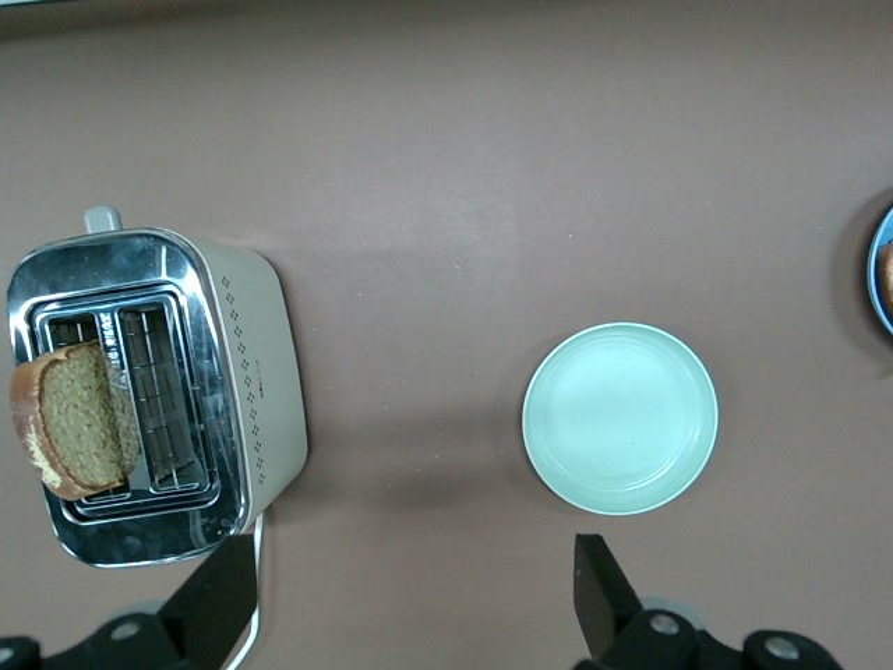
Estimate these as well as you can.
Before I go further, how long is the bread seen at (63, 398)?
about 10.0 cm

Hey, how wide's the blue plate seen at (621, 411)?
about 19.8 cm

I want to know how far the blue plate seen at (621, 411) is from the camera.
about 56.4 cm

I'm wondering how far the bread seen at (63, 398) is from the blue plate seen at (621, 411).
about 48.5 cm

